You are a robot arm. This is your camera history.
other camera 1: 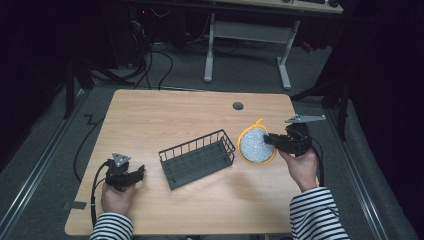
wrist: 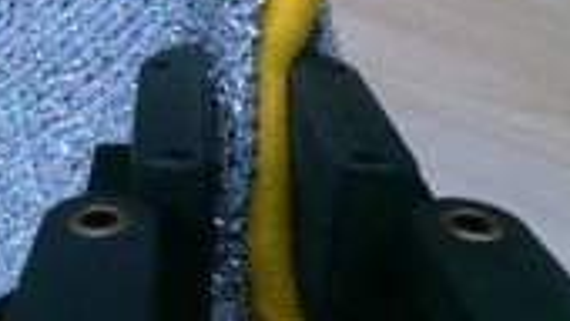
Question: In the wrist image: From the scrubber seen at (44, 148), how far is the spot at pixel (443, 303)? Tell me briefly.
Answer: Somewhere around 0.059 metres.

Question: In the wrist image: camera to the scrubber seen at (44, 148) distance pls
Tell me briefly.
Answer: I'd estimate 0.100 metres.

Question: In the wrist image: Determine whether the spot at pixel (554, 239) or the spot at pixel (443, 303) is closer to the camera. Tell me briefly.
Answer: I'd say the spot at pixel (443, 303).

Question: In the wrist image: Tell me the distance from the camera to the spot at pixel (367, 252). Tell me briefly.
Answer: Depth: 0.080 metres.

